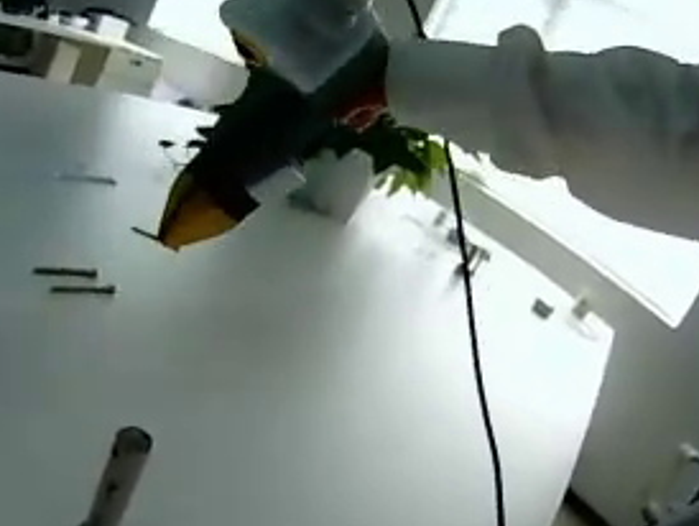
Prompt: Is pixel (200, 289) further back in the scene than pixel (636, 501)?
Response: no

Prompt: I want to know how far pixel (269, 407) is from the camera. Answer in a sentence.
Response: The camera is 34.0 cm from pixel (269, 407).

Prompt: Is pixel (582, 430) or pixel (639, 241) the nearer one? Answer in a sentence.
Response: Pixel (582, 430) is in front.

